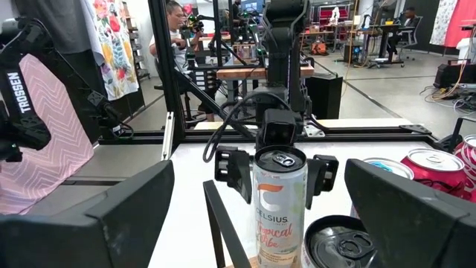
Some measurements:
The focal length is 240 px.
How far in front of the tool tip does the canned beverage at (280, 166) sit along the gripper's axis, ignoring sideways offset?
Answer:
0.119m.
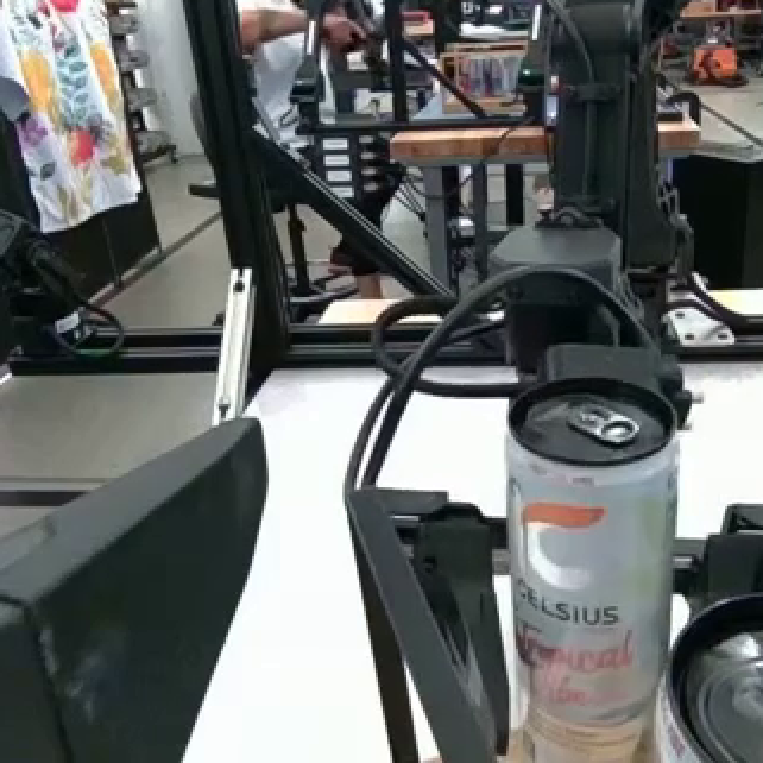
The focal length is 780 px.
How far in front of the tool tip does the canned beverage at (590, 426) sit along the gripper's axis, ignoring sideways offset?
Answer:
0.130m.
